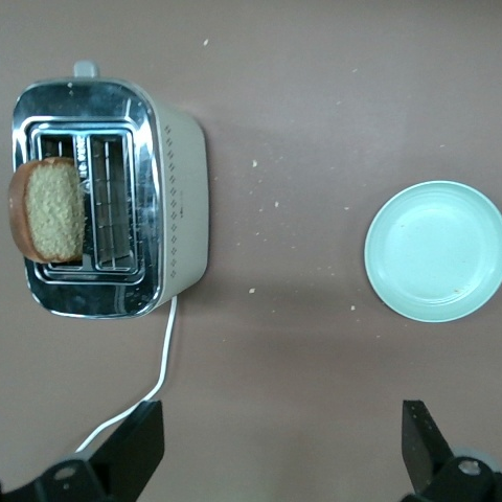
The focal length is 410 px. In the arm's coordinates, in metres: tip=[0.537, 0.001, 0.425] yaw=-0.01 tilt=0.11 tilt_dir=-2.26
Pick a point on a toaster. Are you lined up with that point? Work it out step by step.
Toaster: pixel (137, 151)
Spot straight below the gripper: (322, 247)
Error right in the picture ≈ -0.176 m
Error up in the picture ≈ 0.126 m
Picture right, in the arm's axes = (cos(yaw), sin(yaw)) = (cos(-0.01), sin(-0.01)) = (1.000, -0.010)
Picture up, in the arm's axes = (-sin(yaw), cos(yaw)) = (0.010, 1.000)
Move = error right * picture right + error up * picture up = -0.176 * (1.000, -0.010) + 0.126 * (0.010, 1.000) = (-0.175, 0.128) m
Target = tip + move = (0.537, 0.001) + (-0.175, 0.128) = (0.362, 0.129) m
Distance to move = sqrt((-0.175)^2 + 0.128^2) = 0.217 m
Lined up (within 0.02 m)? 0.217 >= 0.02, so no
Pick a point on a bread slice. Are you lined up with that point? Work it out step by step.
Bread slice: pixel (47, 214)
Spot straight below the gripper: (322, 247)
Error right in the picture ≈ -0.262 m
Error up in the picture ≈ 0.066 m
Picture right, in the arm's axes = (cos(yaw), sin(yaw)) = (cos(-0.01), sin(-0.01)) = (1.000, -0.010)
Picture up, in the arm's axes = (-sin(yaw), cos(yaw)) = (0.010, 1.000)
Move = error right * picture right + error up * picture up = -0.262 * (1.000, -0.010) + 0.066 * (0.010, 1.000) = (-0.261, 0.069) m
Target = tip + move = (0.537, 0.001) + (-0.261, 0.069) = (0.276, 0.070) m
Distance to move = sqrt((-0.261)^2 + 0.069^2) = 0.270 m
Lined up (within 0.02 m)? 0.270 >= 0.02, so no
